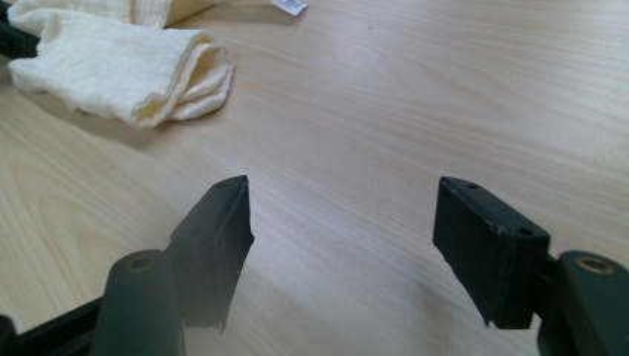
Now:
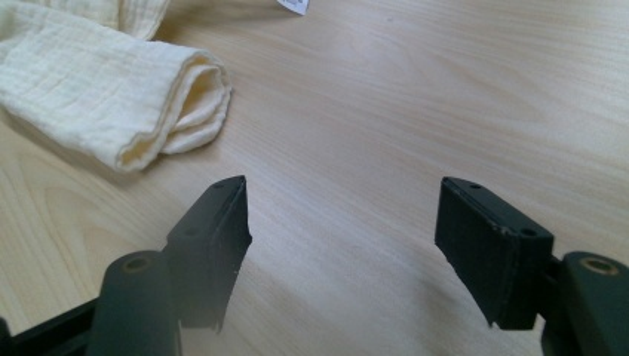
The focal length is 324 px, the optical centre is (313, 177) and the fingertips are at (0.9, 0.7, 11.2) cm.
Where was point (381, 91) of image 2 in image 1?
[362, 95]
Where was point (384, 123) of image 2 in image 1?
[364, 125]
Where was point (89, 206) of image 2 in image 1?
[82, 213]
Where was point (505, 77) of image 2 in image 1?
[477, 80]
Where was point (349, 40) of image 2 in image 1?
[330, 49]
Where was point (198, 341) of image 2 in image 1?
[195, 345]
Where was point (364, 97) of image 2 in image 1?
[345, 101]
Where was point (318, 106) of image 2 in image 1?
[301, 111]
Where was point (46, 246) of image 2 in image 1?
[41, 252]
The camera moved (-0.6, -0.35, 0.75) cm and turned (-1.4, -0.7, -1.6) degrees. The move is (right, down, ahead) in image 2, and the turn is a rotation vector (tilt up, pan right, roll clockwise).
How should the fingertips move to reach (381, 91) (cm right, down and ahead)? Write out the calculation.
Match in image 1: (362, 95)
Lens distortion: small, but the parallax is too slight for a reliable depth
Depth by eye ~ 17.6 cm
Right of the camera = (x - centre x) * depth / focal length = (381 - 313) * 17.6 / 324 = 3.7 cm
Down from the camera = (y - centre y) * depth / focal length = (91 - 177) * 17.6 / 324 = -4.7 cm
From the fingertips = (right, down, depth) - fingertips = (3.7, -4.7, 17.6) - (0.9, 0.7, 11.2) = (2.8, -5.4, 6.4) cm
Is that point where the fingertips would close? no
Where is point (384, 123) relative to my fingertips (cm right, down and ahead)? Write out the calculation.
Match in image 1: (364, 125)
Lens distortion: small
Corrected for the turn = (364, 125) rotated by (1.4, 0.7, 1.6) degrees = (370, 118)
Shift in x = 370 - 384 = -14 px
Pixels from centre = 370 - 313 = 57 px
Depth = (focal length * move right - pixels from centre * move ahead) / shift = (324 * (-0.6) - 57 * 0.75) / (-14) = (-194.4 - 42.75) / (-14) = -237.15 / (-14) = 16.9 cm
Right of the camera = (x - centre x) * depth / focal length = (384 - 313) * 16.9 / 324 = 3.7 cm
Down from the camera = (y - centre y) * depth / focal length = (123 - 177) * 16.9 / 324 = -2.8 cm
From the fingertips = (right, down, depth) - fingertips = (3.7, -2.8, 16.9) - (0.9, 0.7, 11.2) = (2.8, -3.5, 5.7) cm
Is that point where the fingertips would close? no
